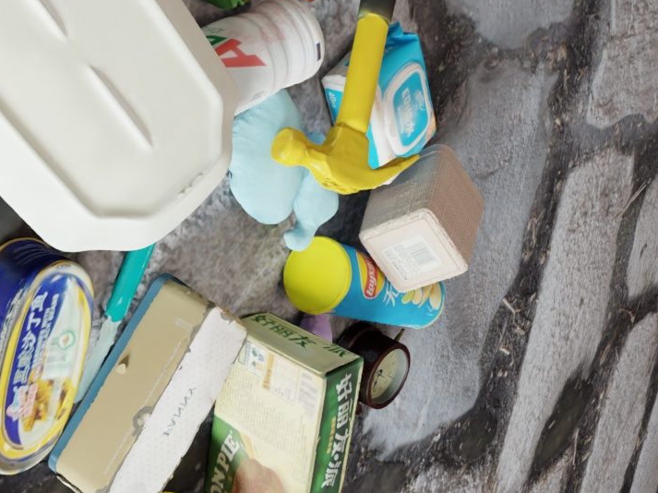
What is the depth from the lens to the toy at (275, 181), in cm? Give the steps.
Edge pixels: (245, 110), (308, 245)
Real size across the view ≈ 12.5 cm
Size in pixels = sqrt((308 - 245)^2 + (245 - 110)^2) = 149 px
Focal length ≈ 850 px
Distance = focal length * real size / size in pixels = 850 * 12.5 / 149 = 71.3 cm
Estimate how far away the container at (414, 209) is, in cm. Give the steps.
Edge pixels: (374, 261), (475, 185)
Real size across the view ≈ 12.2 cm
Size in pixels = sqrt((475 - 374)^2 + (261 - 185)^2) = 126 px
Distance = focal length * real size / size in pixels = 850 * 12.2 / 126 = 82.3 cm
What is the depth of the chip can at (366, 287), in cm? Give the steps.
Edge pixels: (285, 262), (434, 321)
Real size across the view ≈ 16.2 cm
Size in pixels = sqrt((434 - 285)^2 + (321 - 262)^2) = 160 px
Distance = focal length * real size / size in pixels = 850 * 16.2 / 160 = 86.1 cm
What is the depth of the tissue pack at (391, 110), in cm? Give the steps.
Edge pixels: (390, 24), (432, 137)
Real size across the view ≈ 11.4 cm
Size in pixels = sqrt((432 - 390)^2 + (137 - 24)^2) = 121 px
Distance = focal length * real size / size in pixels = 850 * 11.4 / 121 = 80.1 cm
